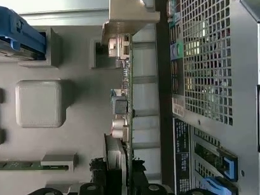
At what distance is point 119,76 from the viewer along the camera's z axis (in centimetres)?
28.9

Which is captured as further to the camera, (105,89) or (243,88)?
(105,89)

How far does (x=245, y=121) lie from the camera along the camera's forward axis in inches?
5.91

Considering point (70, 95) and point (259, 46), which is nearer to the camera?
point (259, 46)

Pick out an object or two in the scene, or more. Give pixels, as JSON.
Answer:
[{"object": "gpu", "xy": [123, 88]}]

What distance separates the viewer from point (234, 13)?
153 mm

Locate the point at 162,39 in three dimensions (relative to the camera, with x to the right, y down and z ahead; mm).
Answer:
(36, -64, 281)

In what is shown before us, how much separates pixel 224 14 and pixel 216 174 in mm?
139

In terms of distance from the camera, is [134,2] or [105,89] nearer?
[134,2]

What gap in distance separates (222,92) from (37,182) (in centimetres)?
23.0

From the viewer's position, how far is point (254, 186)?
14.5 centimetres

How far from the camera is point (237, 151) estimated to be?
0.525ft

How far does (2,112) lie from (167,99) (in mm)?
191

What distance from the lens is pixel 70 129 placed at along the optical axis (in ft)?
0.943

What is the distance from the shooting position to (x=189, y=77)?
23.3 centimetres

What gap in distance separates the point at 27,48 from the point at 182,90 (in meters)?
0.151

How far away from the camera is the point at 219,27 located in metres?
0.175

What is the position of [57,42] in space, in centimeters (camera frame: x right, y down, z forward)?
(-7.9, -5.9, 26.3)
